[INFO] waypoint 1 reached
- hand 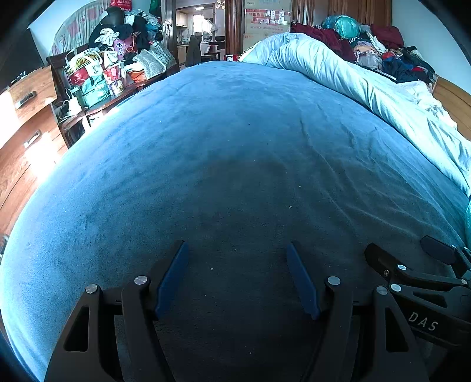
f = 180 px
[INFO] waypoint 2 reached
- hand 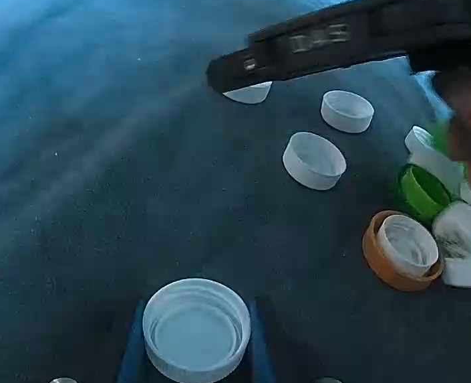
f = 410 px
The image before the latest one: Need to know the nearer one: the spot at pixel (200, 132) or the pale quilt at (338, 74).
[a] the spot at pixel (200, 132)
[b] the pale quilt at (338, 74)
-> a
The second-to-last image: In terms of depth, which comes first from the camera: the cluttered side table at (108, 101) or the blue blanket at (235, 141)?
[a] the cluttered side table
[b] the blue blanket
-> b
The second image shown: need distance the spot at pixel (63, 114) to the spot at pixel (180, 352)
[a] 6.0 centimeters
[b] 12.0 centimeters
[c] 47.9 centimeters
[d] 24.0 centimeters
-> b
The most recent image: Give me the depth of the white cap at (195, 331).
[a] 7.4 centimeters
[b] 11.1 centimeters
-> b
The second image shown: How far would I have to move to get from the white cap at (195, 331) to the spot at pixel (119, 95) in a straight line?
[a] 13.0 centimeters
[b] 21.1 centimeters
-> a
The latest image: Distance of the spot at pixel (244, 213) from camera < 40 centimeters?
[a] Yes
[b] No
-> a
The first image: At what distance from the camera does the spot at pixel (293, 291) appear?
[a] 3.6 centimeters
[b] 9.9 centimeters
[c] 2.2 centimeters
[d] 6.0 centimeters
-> b
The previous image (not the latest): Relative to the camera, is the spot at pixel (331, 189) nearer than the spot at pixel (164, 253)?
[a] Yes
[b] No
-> b
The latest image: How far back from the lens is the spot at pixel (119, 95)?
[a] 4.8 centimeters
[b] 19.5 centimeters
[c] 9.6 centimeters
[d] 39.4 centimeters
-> b
